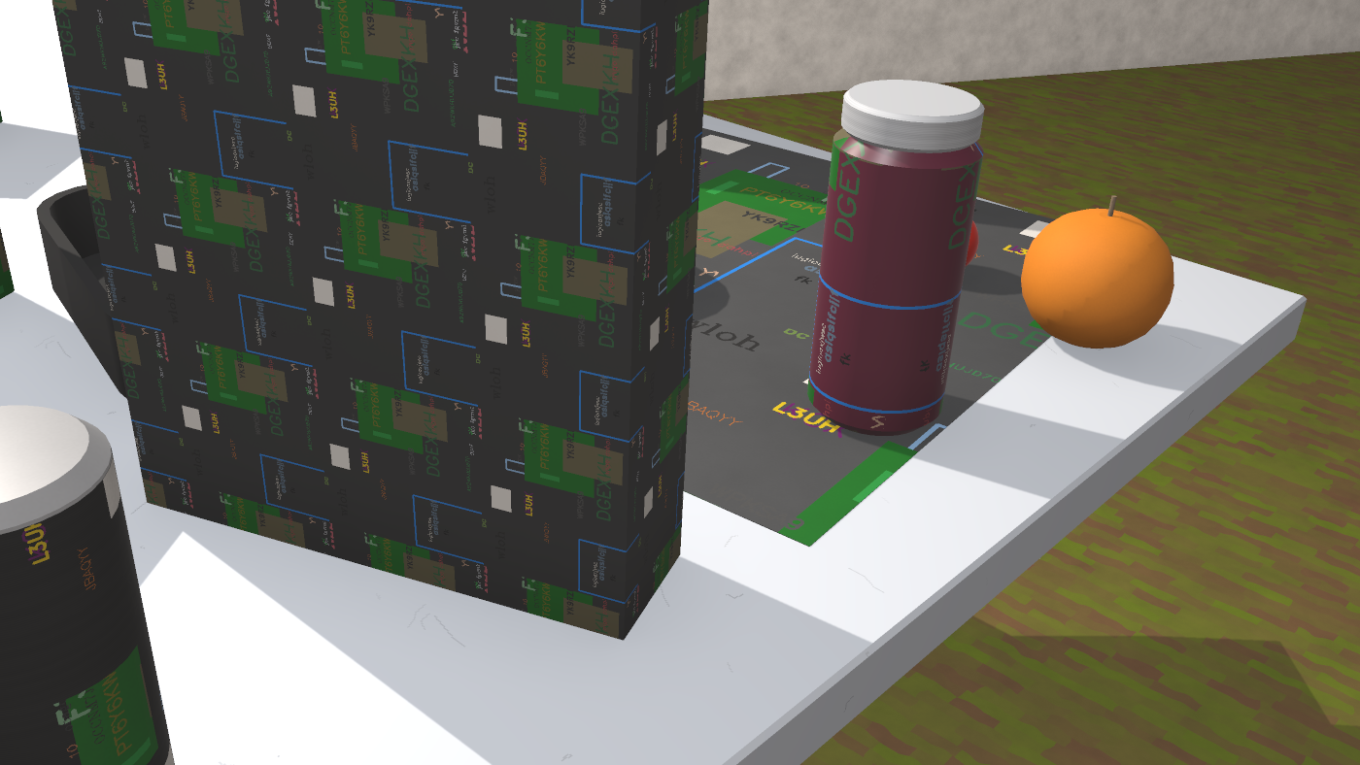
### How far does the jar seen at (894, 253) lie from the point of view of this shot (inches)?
About 20.5 inches

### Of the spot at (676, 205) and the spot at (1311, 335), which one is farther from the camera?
The spot at (1311, 335)

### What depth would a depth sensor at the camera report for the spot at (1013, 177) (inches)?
About 110.3 inches

